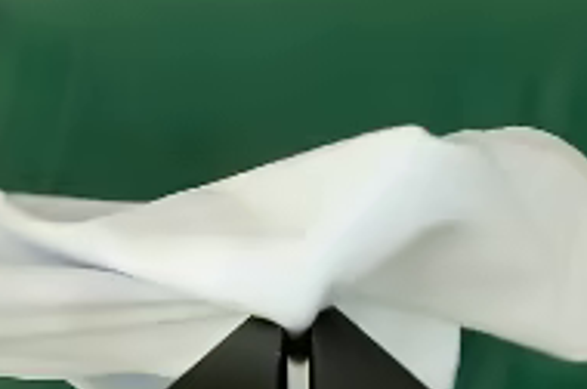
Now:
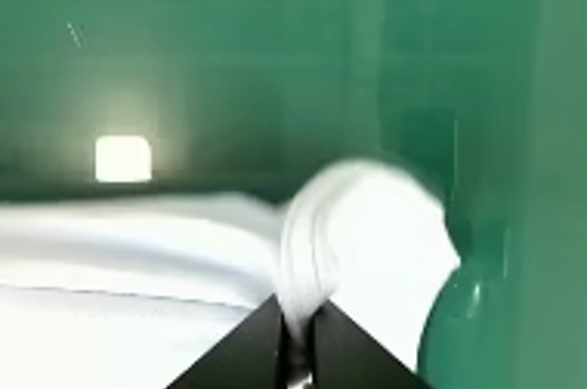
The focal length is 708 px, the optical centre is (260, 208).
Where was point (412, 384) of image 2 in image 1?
on the gripper
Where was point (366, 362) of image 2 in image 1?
on the gripper
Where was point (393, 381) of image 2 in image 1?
on the gripper
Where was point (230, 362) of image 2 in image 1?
on the gripper
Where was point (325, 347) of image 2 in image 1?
on the gripper
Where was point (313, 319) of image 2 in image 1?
on the gripper
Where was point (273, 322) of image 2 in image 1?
on the gripper
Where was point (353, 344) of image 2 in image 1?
on the gripper
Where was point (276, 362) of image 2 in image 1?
on the gripper
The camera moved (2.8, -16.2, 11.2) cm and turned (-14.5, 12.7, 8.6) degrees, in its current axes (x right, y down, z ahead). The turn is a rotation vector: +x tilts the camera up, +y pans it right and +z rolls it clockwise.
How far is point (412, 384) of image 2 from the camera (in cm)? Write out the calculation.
Same point in image 1: it moves with the camera, so can't triangulate
Depth ~ 11.9 cm
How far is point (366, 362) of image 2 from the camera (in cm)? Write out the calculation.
Same point in image 1: it moves with the camera, so can't triangulate
Depth ~ 12.8 cm
